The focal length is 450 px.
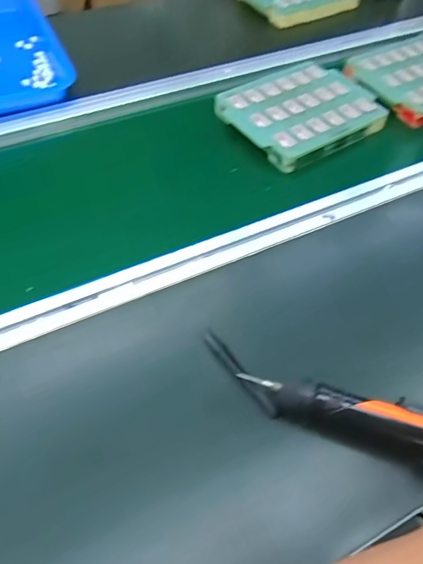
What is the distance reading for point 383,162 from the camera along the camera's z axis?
0.93 m

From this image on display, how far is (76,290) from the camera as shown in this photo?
491mm

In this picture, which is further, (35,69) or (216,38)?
(216,38)

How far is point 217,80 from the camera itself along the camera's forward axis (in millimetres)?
750

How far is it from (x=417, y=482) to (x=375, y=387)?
314mm

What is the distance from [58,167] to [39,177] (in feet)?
0.09

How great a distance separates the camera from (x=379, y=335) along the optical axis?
679 mm

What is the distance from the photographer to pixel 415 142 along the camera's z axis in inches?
36.07

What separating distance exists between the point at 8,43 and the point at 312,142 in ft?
1.87

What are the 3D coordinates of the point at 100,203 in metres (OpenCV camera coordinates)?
(-0.158, -0.113, 0.642)

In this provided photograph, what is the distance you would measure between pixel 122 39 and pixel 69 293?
3.375 feet

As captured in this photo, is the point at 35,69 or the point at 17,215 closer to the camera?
the point at 17,215

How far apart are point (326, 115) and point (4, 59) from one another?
1.774 ft

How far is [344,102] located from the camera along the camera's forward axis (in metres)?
0.68

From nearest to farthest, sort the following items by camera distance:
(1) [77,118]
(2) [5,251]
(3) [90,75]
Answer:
(2) [5,251], (1) [77,118], (3) [90,75]

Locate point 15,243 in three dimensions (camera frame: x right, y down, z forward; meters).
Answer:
(-0.263, -0.051, 0.602)

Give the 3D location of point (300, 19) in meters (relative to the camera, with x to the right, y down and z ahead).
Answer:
(0.166, -0.488, 0.837)

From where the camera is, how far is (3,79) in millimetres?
723

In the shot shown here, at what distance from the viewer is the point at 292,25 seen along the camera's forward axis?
2.757ft

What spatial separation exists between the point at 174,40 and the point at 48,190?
808 mm

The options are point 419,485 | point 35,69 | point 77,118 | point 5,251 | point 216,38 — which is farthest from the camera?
point 216,38

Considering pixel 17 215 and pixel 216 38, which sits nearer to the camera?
pixel 17 215

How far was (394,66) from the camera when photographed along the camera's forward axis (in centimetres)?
73.4
